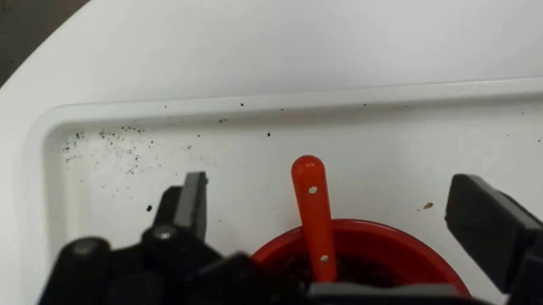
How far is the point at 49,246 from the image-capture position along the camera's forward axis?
0.283m

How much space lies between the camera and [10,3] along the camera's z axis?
3.331 feet

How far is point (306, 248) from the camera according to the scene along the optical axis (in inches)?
10.61

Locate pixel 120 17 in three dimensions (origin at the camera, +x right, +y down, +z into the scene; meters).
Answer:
(-0.109, -0.098, 0.310)

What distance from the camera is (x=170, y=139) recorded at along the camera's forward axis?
309mm

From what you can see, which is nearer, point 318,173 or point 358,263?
point 318,173

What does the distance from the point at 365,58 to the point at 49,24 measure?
95.6 cm

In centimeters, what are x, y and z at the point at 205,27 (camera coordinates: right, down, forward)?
(-4.8, -9.1, 31.6)

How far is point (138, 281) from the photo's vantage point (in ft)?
0.357

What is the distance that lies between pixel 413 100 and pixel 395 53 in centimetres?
4.5

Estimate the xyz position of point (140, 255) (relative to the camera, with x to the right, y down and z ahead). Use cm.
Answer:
(-3.3, 2.6, 11.1)

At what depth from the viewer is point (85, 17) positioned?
0.307 metres

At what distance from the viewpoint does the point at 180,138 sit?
310 millimetres

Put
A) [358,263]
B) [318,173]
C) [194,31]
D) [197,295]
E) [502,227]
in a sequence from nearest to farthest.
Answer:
[197,295], [502,227], [318,173], [358,263], [194,31]

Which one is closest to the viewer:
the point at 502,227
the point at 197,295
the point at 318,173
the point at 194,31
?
the point at 197,295

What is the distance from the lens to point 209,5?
0.315 metres

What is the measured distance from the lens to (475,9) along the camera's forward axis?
32.9 centimetres

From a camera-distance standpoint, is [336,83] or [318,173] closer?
[318,173]

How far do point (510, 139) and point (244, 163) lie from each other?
0.625 ft

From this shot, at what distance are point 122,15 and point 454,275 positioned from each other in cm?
27.2

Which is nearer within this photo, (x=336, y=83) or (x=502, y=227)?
(x=502, y=227)

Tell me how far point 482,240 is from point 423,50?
21.4cm

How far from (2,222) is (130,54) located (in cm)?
15.2
